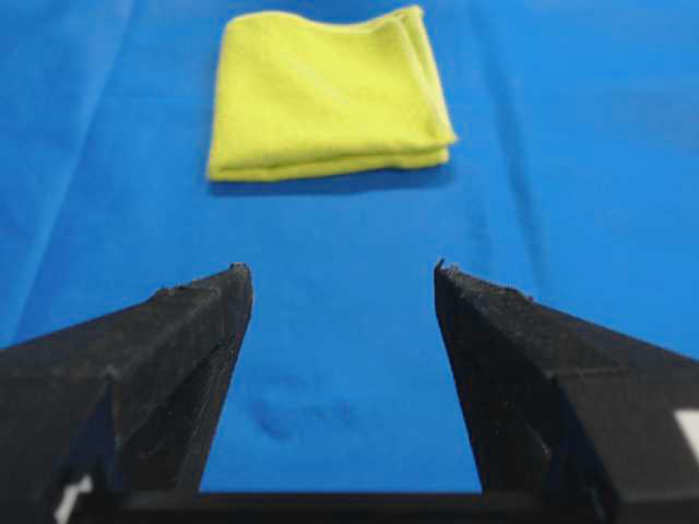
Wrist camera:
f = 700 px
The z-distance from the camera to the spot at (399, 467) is 31.4 cm.
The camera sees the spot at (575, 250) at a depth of 38.4 cm.
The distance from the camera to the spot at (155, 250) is 39.7 cm.
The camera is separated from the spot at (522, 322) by 11.6 cm.
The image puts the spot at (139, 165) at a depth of 44.2 cm.
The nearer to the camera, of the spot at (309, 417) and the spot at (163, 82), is the spot at (309, 417).
